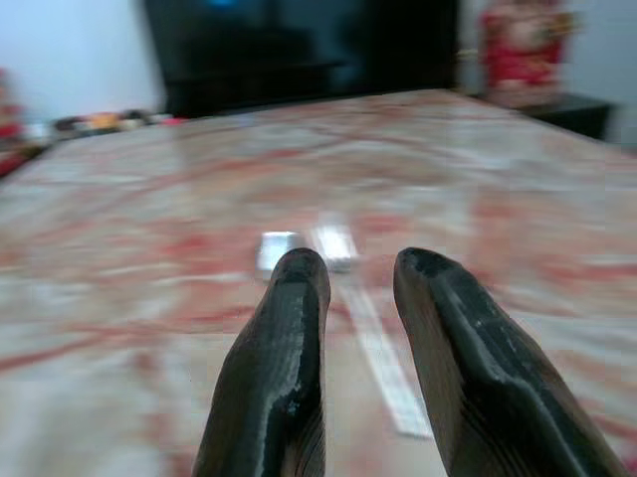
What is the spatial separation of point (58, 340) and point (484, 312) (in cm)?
31.7

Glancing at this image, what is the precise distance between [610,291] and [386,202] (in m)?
0.213

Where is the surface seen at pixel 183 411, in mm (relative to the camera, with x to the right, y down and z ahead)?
(-75, 99, 225)

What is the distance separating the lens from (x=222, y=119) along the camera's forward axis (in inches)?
37.05

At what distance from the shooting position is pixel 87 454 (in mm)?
209

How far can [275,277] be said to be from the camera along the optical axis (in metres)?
0.083

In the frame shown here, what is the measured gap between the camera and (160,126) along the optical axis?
94.6 cm

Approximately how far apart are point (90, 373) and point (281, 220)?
8.65 inches

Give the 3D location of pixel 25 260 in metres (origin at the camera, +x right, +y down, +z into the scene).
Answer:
(-0.296, 0.026, 0.408)

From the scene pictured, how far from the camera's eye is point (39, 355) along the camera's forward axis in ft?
0.918

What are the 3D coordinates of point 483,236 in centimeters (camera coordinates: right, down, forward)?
(14.6, 0.0, 35.3)

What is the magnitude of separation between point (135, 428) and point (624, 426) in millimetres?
248

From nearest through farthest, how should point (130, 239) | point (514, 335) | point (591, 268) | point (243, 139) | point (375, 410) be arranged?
point (514, 335) → point (375, 410) → point (591, 268) → point (130, 239) → point (243, 139)

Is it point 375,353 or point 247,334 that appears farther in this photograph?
point 375,353

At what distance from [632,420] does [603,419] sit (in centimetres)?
1.3

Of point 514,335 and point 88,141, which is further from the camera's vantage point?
point 88,141

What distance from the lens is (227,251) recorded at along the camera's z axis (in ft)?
1.227

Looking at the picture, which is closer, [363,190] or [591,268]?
[591,268]

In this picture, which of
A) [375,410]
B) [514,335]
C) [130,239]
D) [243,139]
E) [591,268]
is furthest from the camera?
[243,139]

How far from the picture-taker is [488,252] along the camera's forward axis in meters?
0.329

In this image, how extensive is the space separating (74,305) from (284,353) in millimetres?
332

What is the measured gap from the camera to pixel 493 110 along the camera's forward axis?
834 mm

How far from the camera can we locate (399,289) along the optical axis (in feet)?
0.340
